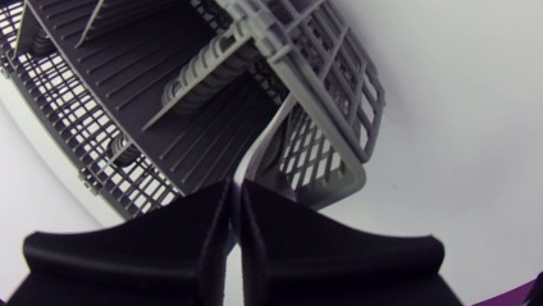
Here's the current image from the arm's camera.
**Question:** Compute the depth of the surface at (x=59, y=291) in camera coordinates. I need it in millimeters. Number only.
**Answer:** 35

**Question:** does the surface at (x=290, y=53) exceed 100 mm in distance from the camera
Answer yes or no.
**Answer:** no

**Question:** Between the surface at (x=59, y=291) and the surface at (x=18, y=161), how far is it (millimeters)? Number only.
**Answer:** 613

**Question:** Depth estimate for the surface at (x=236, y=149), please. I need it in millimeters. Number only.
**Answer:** 153

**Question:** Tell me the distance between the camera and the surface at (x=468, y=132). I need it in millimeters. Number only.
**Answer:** 184

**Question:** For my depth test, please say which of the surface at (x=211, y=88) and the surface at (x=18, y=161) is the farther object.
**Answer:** surface at (x=18, y=161)

